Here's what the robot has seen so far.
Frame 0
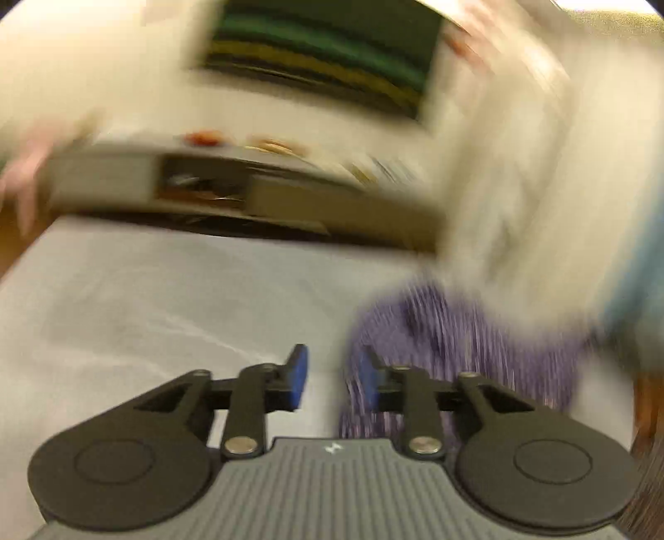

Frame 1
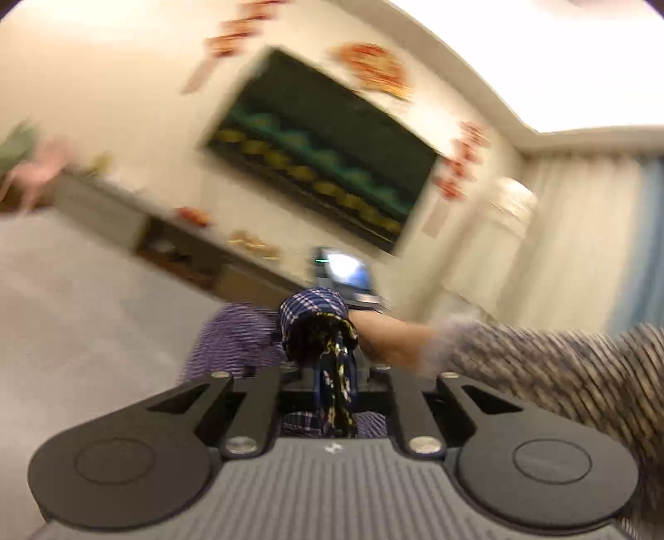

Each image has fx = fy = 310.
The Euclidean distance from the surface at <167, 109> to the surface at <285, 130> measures 0.75 m.
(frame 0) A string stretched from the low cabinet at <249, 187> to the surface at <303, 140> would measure 0.46 m.
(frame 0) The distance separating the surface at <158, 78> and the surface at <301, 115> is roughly 0.83 m.
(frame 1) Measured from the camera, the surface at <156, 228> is 1.51 m away.
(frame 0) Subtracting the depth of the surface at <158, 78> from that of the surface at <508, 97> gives 0.38 m.
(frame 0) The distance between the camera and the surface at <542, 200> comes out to 1.63 m.
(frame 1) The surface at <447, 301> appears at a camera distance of 2.08 m.
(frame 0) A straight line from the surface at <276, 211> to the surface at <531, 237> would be 1.58 m long.
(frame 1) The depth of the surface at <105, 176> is 1.42 m.
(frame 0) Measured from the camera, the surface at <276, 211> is 1.50 m away.
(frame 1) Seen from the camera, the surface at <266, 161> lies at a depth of 1.65 m.
